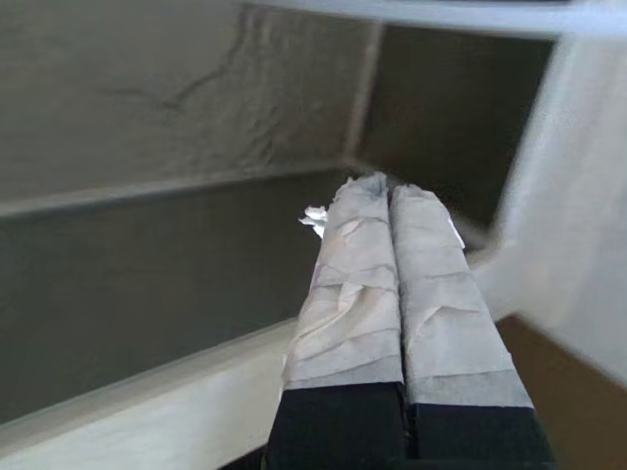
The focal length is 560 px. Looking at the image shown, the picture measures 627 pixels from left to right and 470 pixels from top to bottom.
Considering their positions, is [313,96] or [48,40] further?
[313,96]

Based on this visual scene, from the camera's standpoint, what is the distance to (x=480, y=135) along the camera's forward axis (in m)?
0.542

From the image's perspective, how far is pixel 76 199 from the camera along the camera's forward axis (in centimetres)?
47.4

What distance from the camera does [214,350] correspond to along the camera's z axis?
0.369 meters

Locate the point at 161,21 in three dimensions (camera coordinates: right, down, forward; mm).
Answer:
(-126, -179, 468)

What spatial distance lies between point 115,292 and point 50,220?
0.344 feet

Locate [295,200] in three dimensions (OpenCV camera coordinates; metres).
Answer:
(-0.017, -0.035, 0.575)

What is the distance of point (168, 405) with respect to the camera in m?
0.331

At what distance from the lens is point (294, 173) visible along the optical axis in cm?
62.7

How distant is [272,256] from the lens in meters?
0.479

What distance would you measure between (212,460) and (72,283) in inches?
6.14

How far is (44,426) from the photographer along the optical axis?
0.295m

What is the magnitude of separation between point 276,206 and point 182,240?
0.382 ft

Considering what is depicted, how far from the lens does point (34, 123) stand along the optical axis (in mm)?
431

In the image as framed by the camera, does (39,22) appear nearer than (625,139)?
Yes

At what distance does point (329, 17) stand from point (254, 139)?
0.154 meters
